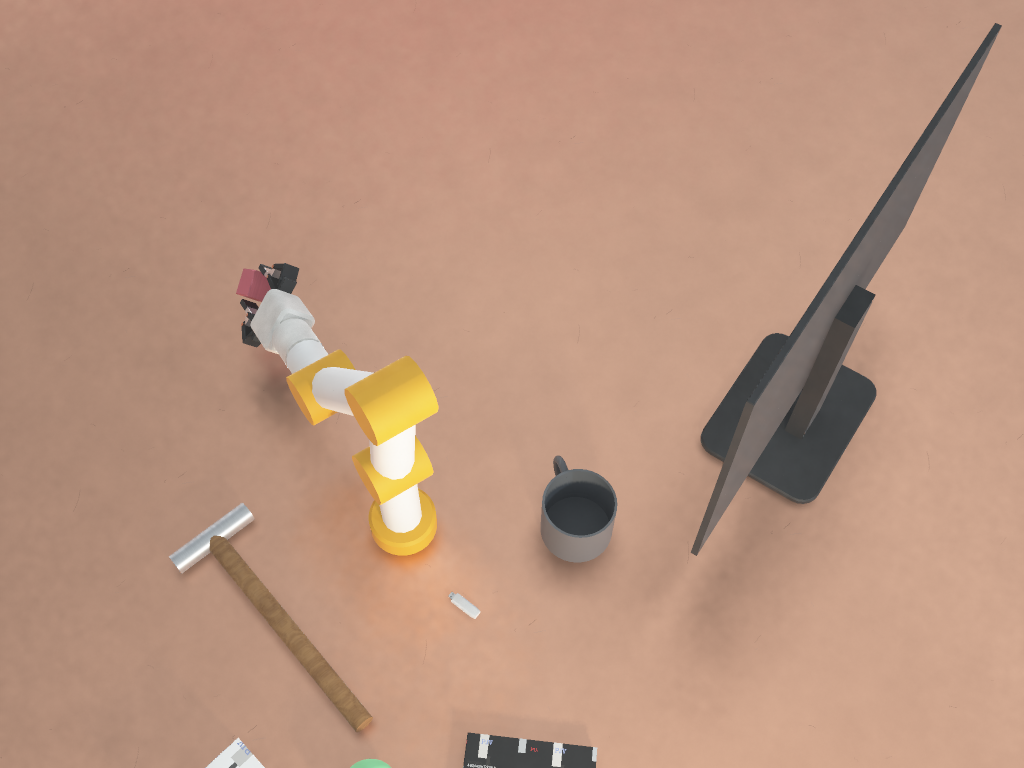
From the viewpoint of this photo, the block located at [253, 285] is 1.52 m away.
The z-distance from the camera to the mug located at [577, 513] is 1.48 m.
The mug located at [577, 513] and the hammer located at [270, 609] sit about 0.40 m from each other.
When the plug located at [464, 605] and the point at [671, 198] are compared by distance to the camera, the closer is the plug located at [464, 605].
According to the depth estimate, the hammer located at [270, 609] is 1.39 m from the camera.
